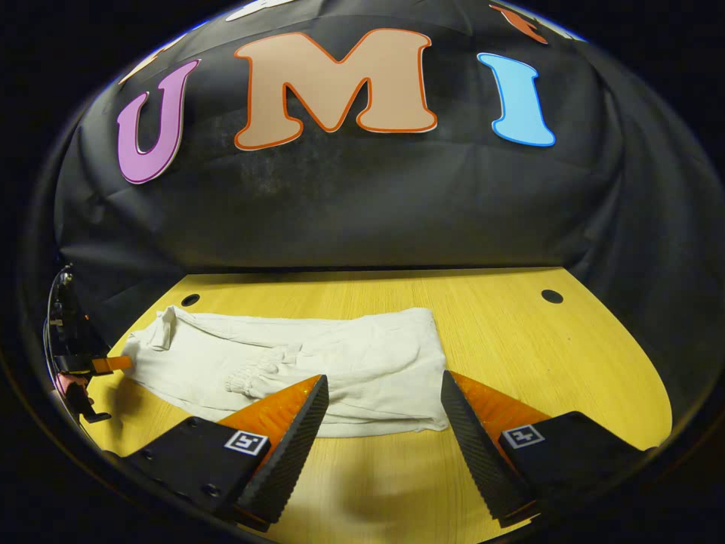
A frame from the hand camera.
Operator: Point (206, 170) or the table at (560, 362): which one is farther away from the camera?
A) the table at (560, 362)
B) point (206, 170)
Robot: B
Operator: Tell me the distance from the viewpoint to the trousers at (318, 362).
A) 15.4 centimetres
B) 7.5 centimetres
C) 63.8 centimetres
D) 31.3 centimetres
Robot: D
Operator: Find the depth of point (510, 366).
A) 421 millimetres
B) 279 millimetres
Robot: B
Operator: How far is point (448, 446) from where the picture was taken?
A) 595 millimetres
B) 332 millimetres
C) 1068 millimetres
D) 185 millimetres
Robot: D
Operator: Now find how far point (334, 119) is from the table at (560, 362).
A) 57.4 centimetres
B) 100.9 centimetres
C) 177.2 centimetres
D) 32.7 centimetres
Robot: A
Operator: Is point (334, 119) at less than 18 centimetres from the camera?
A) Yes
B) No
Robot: B
